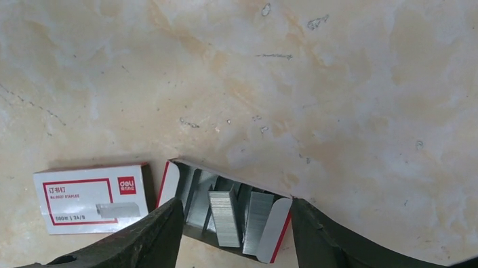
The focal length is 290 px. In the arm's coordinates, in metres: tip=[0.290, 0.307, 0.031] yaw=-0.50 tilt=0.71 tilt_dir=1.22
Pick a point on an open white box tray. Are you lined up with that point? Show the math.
Open white box tray: pixel (267, 233)
Going straight down, the gripper lands at: (240, 200)
Error right in the picture ~ 0.015 m
Error up in the picture ~ -0.018 m
Picture right, in the arm's axes = (cos(yaw), sin(yaw)) = (cos(-0.50), sin(-0.50)) = (0.878, -0.479)
Picture up, in the arm's axes = (-sin(yaw), cos(yaw)) = (0.479, 0.878)
Move = error right * picture right + error up * picture up = 0.015 * (0.878, -0.479) + (-0.018) * (0.479, 0.878) = (0.005, -0.023) m
Target = tip + move = (0.290, 0.307) + (0.005, -0.023) = (0.295, 0.284) m
Distance to move = sqrt(0.005**2 + (-0.023)**2) = 0.024 m
Lined up (within 0.02 m)? 0.024 >= 0.02, so no
